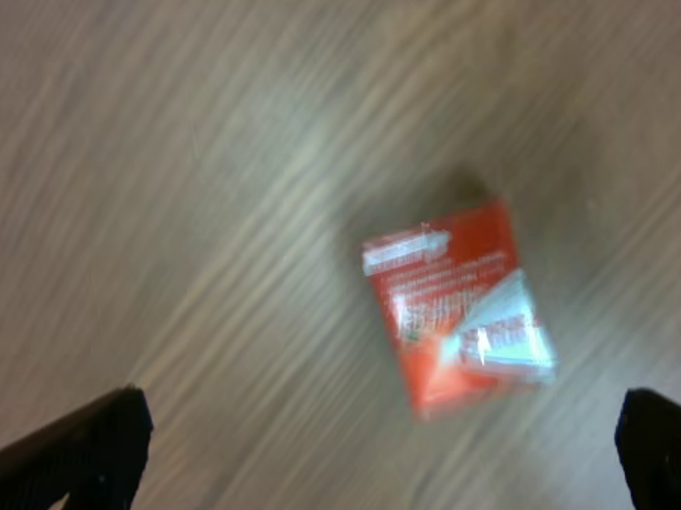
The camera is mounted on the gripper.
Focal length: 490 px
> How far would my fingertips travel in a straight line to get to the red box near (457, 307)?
5.4 in
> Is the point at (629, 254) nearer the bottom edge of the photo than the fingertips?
no
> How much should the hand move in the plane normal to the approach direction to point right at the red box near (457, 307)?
1.4 in to the right, then 2.1 in down
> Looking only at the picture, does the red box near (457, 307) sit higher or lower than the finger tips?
higher
